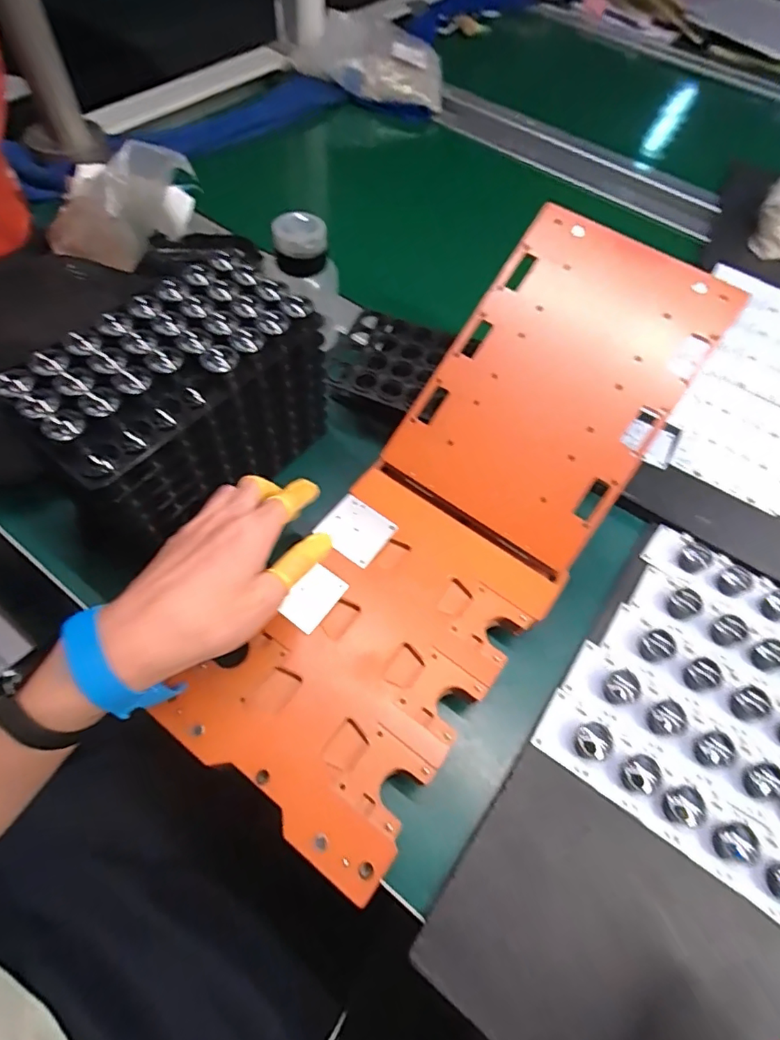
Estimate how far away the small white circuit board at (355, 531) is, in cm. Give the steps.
Endpoints: (331, 510), (381, 550)
Physical size ≈ 4.8 cm
Apparent size = √((381 - 331)² + (550 - 510)²) = 64 px
Focal length ≈ 520 px
Distance from the camera = focal length · physical size / apparent size = 520 · 4.8 / 64 = 39.0 cm
